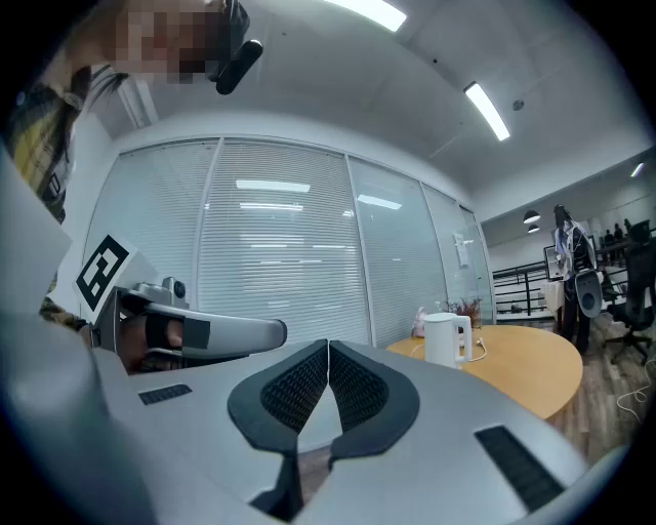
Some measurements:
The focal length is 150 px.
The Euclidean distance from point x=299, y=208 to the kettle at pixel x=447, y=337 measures 106.4 centimeters.
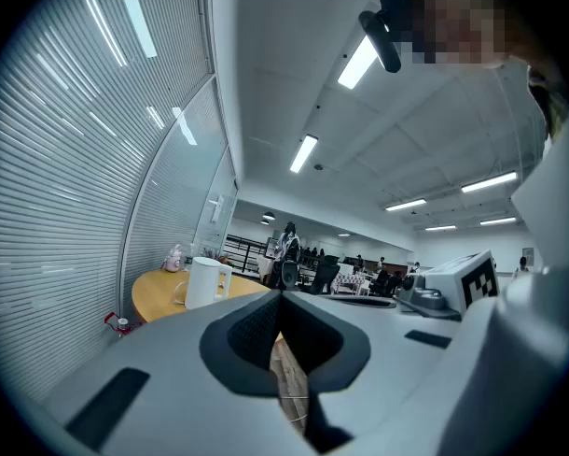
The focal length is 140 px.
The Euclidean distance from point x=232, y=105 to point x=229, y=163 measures 101.6 centimeters.
